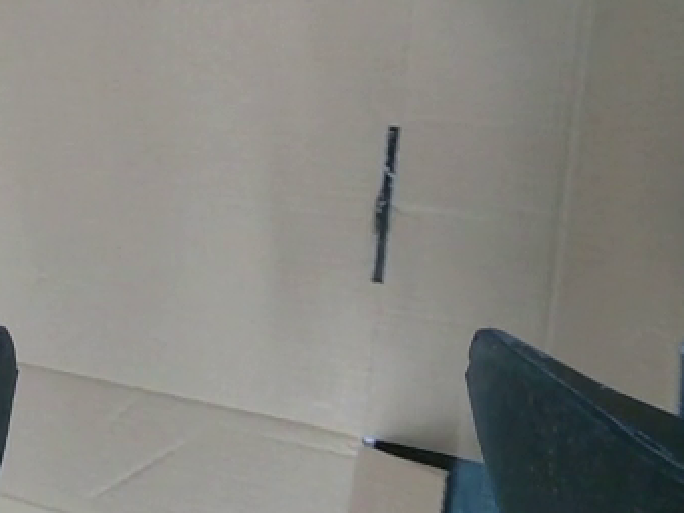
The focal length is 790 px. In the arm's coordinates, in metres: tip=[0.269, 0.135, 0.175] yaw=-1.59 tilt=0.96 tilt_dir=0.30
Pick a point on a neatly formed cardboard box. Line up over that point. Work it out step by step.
Neatly formed cardboard box: at (242, 184)
Spot straight below the gripper: (419, 301)
Error right in the picture: about -0.072 m
Error up in the picture: about 0.048 m
Picture right, in the arm's axes = (cos(yaw), sin(yaw)) = (cos(-1.59), sin(-1.59)) = (-0.019, -1.000)
Picture up, in the arm's axes = (-sin(yaw), cos(yaw)) = (1.000, -0.019)
Move = error right * picture right + error up * picture up = -0.072 * (-0.019, -1.000) + 0.048 * (1.000, -0.019) = (0.049, 0.071) m
Target = tip + move = (0.269, 0.135) + (0.049, 0.071) = (0.318, 0.206) m
Length of the move = sqrt(0.049^2 + 0.071^2) = 0.086 m
Already lined up (within 0.02 m)? 0.086 >= 0.02, so no
